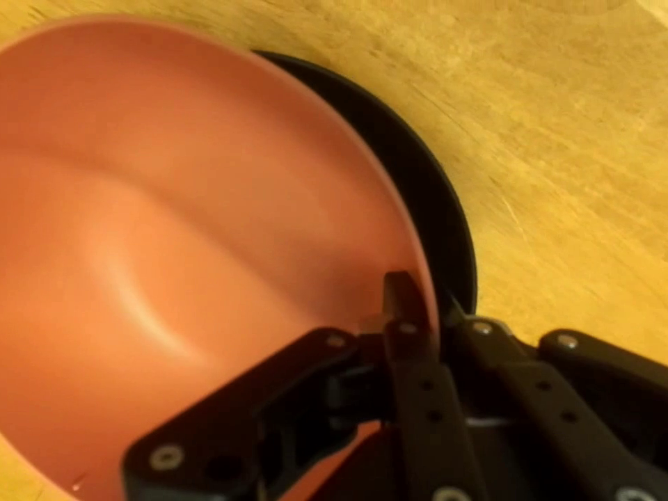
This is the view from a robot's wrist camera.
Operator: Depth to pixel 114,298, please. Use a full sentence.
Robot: From the look of it, pixel 114,298 is 21.0cm from the camera.
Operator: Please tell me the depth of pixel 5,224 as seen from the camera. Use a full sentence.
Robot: From the viewpoint of this photo, pixel 5,224 is 18.2cm away.
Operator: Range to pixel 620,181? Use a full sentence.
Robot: The camera's distance to pixel 620,181 comes out to 25.3cm.
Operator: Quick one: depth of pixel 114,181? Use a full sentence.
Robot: Pixel 114,181 sits 19.3cm from the camera.
